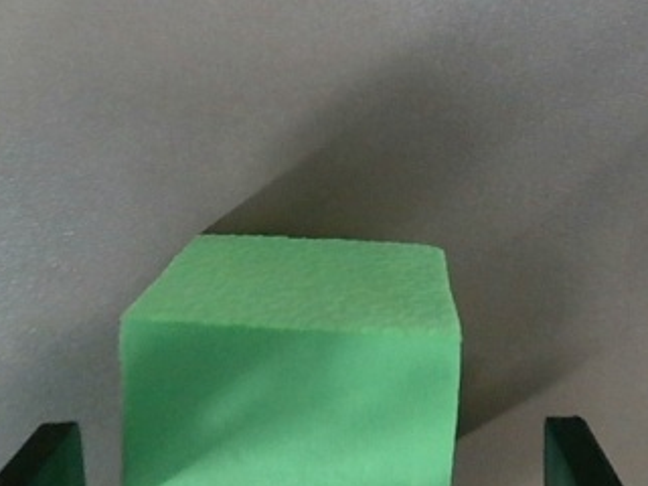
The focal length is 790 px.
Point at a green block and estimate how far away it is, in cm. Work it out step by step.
Pixel: (292, 365)
Endpoints: (125, 422), (452, 440)
Span in pixels = sqrt((452 - 125)^2 + (440 - 422)^2) = 327 px
True span ≈ 5.9 cm
Depth = focal length * true span / span in pixels = 790 * 5.9 / 327 = 14.3 cm
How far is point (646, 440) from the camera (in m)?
0.204
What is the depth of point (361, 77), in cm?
18.9
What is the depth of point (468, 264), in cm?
19.7
